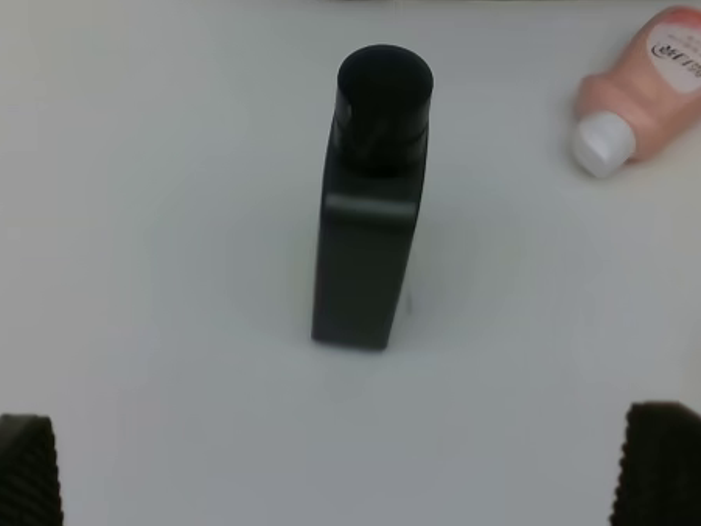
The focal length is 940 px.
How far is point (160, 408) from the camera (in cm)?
38.3
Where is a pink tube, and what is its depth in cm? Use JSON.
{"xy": [656, 86], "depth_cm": 46.2}
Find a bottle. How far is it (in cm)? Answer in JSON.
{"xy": [372, 220], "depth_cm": 31.8}
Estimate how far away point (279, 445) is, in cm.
37.6
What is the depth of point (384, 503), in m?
0.365
